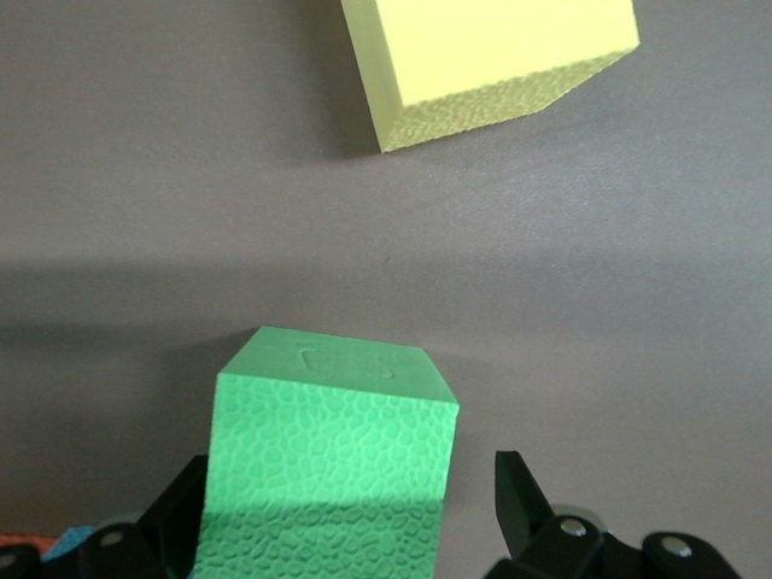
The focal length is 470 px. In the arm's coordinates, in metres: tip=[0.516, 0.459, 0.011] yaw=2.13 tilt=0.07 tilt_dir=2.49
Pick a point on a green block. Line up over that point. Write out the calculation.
Green block: pixel (333, 428)
Going straight down, the gripper lands at: (358, 461)
Error right in the picture ≈ -0.005 m
Error up in the picture ≈ 0.031 m
Picture right, in the arm's axes = (cos(yaw), sin(yaw)) = (cos(2.13), sin(2.13)) = (-0.531, 0.848)
Picture up, in the arm's axes = (-sin(yaw), cos(yaw)) = (-0.848, -0.531)
Move = error right × picture right + error up × picture up = -0.005 × (-0.531, 0.848) + 0.031 × (-0.848, -0.531) = (-0.024, -0.021) m
Target = tip + move = (0.516, 0.459) + (-0.024, -0.021) = (0.492, 0.438) m
Length of the move = √((-0.024)² + (-0.021)²) = 0.032 m
Already lined up (within 0.02 m)? 0.032 ≥ 0.02, so no
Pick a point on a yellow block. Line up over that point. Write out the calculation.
Yellow block: pixel (449, 66)
Going straight down, the gripper lands at: (358, 461)
Error right in the picture ≈ 0.023 m
Error up in the picture ≈ 0.116 m
Picture right, in the arm's axes = (cos(yaw), sin(yaw)) = (cos(2.13), sin(2.13)) = (-0.531, 0.848)
Picture up, in the arm's axes = (-sin(yaw), cos(yaw)) = (-0.848, -0.531)
Move = error right × picture right + error up × picture up = 0.023 × (-0.531, 0.848) + 0.116 × (-0.848, -0.531) = (-0.111, -0.042) m
Target = tip + move = (0.516, 0.459) + (-0.111, -0.042) = (0.405, 0.417) m
Length of the move = √((-0.111)² + (-0.042)²) = 0.119 m
Already lined up (within 0.02 m)? 0.119 ≥ 0.02, so no
